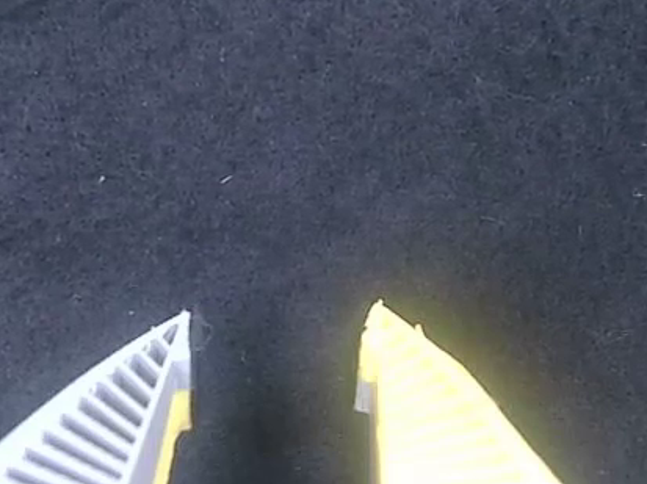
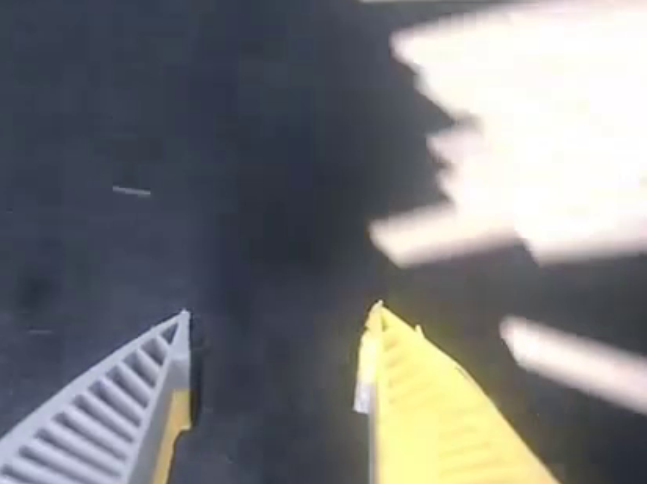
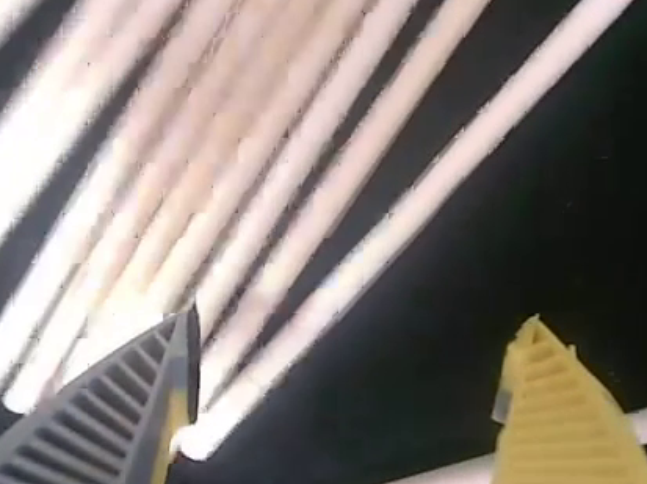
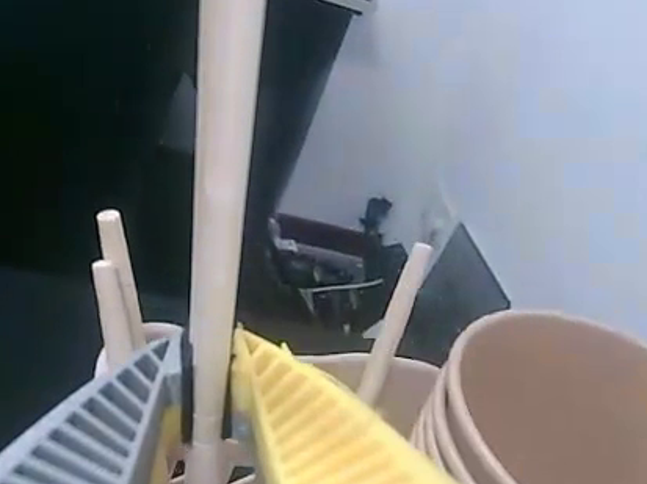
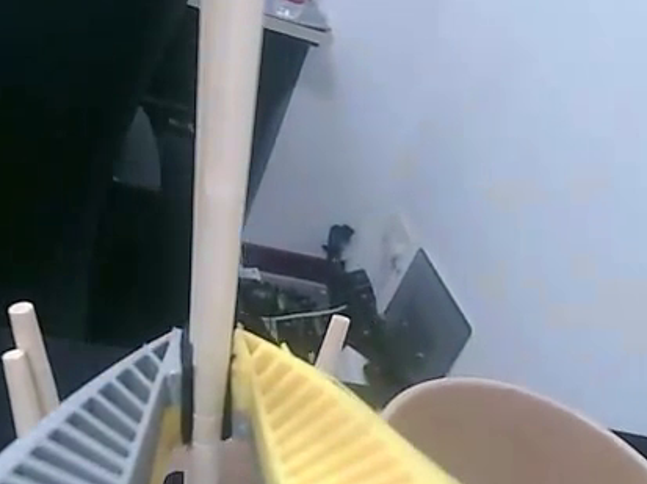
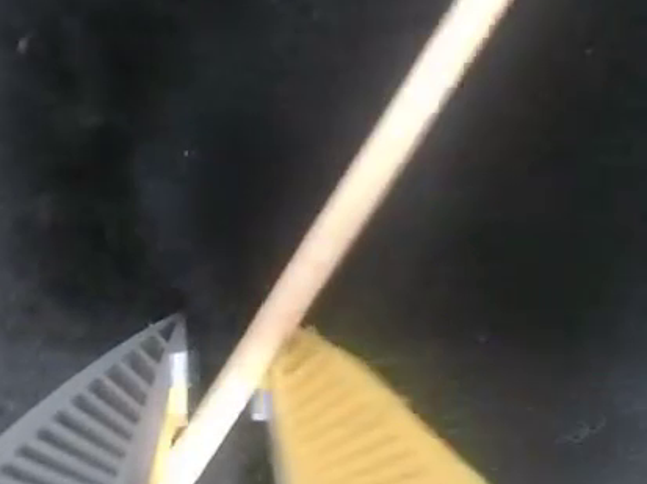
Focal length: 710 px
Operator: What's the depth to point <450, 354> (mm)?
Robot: Relative to the camera, point <450, 354> sits at a depth of 137 millimetres.
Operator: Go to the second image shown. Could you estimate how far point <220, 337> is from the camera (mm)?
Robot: From the lens, point <220, 337> is about 150 millimetres away.
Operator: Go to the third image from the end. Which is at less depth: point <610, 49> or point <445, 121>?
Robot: Measured from the camera, the closer of point <610, 49> and point <445, 121> is point <610, 49>.
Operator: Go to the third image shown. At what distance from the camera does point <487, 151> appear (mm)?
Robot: Looking through the camera, point <487, 151> is about 138 millimetres away.
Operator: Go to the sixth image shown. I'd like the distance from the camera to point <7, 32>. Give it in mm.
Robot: The depth at point <7, 32> is 106 millimetres.
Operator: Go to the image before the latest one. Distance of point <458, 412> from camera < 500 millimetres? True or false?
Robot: True.
